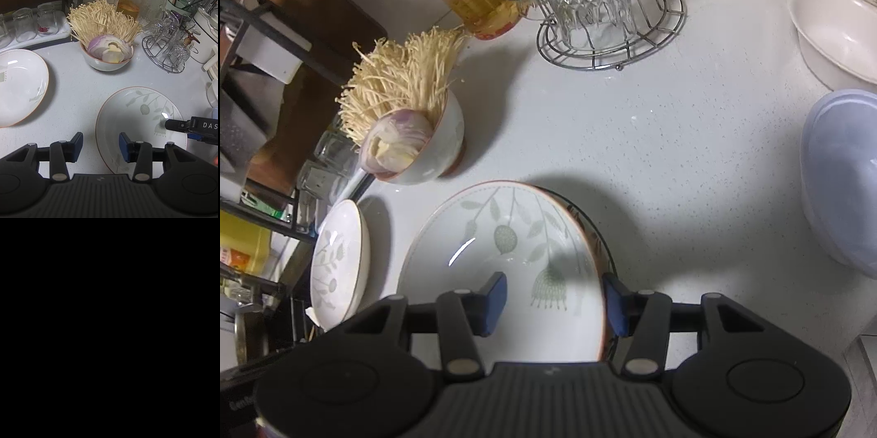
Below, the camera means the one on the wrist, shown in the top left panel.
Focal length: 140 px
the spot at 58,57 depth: 0.308m
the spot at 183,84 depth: 0.388m
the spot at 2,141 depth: 0.202m
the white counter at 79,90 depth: 0.288m
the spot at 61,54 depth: 0.315m
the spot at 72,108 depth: 0.268m
